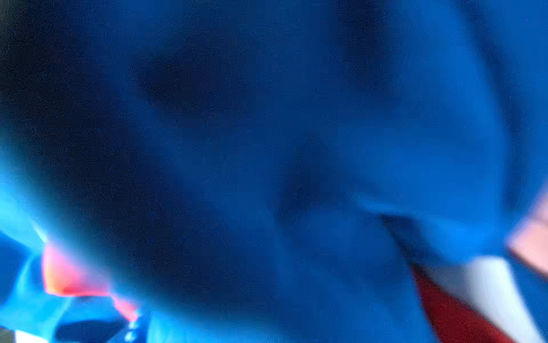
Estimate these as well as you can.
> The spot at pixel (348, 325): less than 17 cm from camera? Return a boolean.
True
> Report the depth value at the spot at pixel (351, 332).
The image puts the spot at pixel (351, 332) at a depth of 7.6 cm.
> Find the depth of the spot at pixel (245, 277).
Looking through the camera, the spot at pixel (245, 277) is about 6.2 cm away.
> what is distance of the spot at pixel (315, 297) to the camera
The scene depth at the spot at pixel (315, 297) is 7.0 cm.
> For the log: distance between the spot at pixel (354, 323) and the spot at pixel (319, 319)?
The actual distance between the spot at pixel (354, 323) and the spot at pixel (319, 319) is close to 2.4 cm.
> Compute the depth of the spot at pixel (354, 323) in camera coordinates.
The scene depth at the spot at pixel (354, 323) is 7.8 cm.
